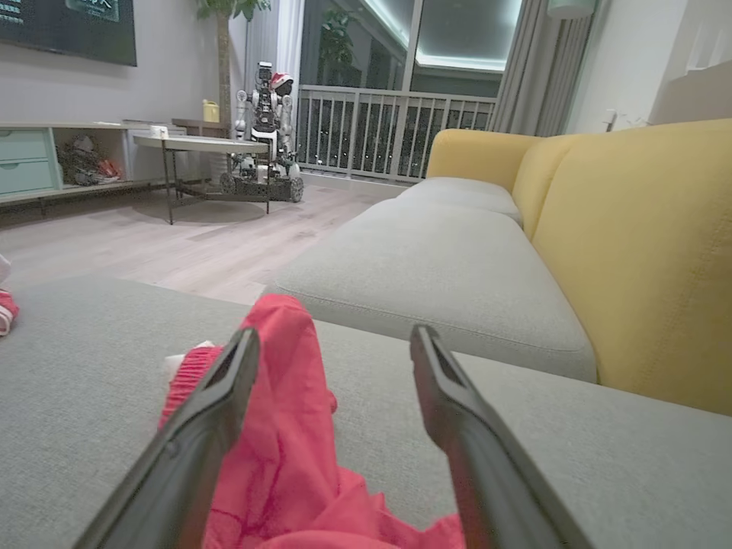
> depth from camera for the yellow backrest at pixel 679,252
48.9 centimetres
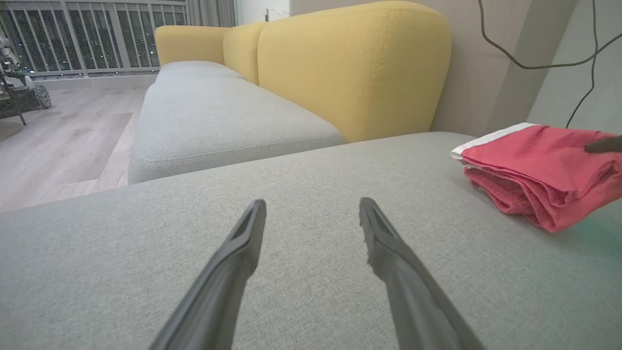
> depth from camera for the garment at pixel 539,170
27.0 centimetres
